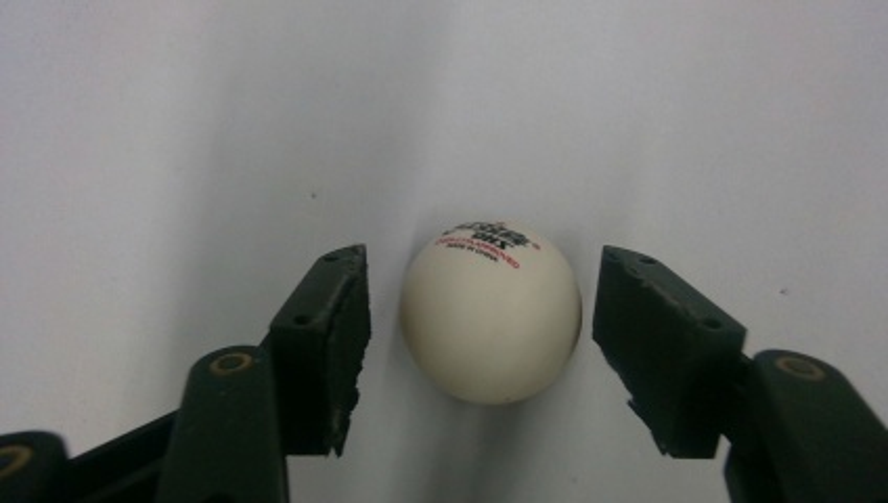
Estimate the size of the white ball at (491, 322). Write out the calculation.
Actual size ≈ 3.3 cm
Edge pixels: (491, 223), (491, 403)
Size in the image = 403 - 223 = 180 px
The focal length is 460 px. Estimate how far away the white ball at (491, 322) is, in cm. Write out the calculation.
Distance = focal length × actual size / size in the image = 460 × 3.3 / 180 = 8.4 cm
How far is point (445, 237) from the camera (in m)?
0.082
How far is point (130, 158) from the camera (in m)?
0.135
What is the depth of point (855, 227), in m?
0.115
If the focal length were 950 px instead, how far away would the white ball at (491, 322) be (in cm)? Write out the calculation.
Distance = focal length × actual size / size in the image = 950 × 3.3 / 180 = 17.4 cm
